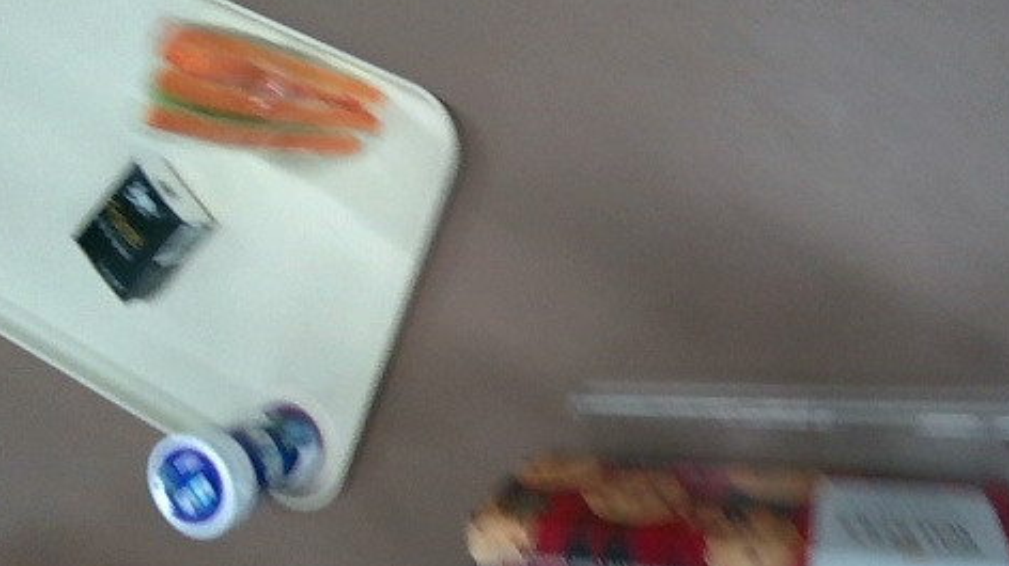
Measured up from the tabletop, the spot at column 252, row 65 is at 1.5 centimeters.
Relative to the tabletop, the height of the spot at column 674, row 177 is 0.0 centimeters.
